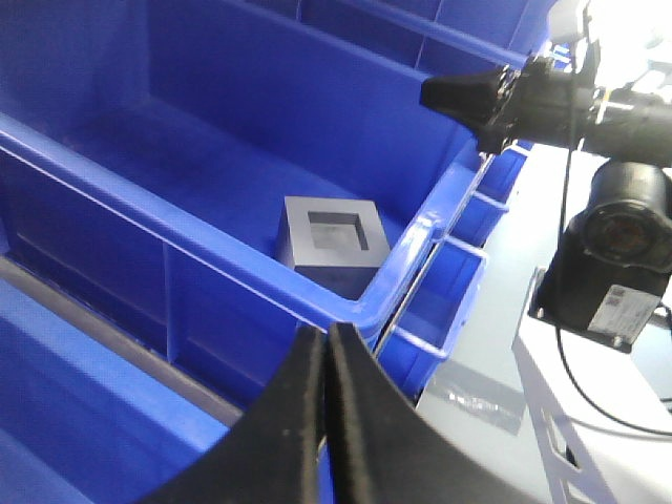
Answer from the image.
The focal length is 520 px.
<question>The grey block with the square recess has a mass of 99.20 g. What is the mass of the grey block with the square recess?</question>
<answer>The grey block has a mass of 99.20 g.</answer>
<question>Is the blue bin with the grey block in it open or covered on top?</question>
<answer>Open on top</answer>
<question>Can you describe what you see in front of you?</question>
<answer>Several blue bins sit close together, one holding a grey block with a square recess, with a black gripper-like device and a cable on the right.</answer>
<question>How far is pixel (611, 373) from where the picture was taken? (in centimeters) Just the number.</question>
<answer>44.1</answer>
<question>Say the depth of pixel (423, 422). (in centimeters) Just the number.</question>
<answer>7.8</answer>
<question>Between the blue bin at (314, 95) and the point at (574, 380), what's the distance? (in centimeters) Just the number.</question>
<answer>39.5</answer>
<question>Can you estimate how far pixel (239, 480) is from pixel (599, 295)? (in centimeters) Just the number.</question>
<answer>42.5</answer>
